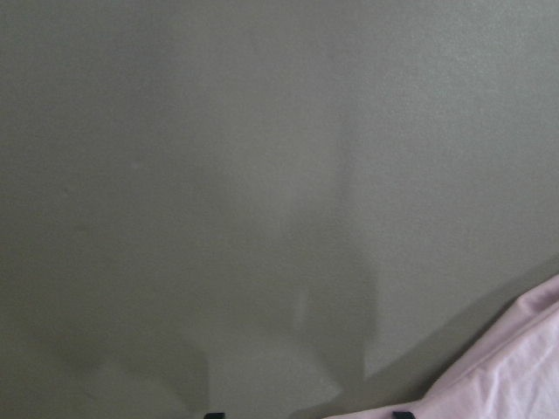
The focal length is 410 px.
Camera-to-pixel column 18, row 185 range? 16.1 cm
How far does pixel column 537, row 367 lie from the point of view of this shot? 16.6 cm
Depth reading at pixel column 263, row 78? 16.9 cm
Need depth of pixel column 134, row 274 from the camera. 16.5 cm
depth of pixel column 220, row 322 16.8 cm
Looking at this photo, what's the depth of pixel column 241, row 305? 16.9 cm
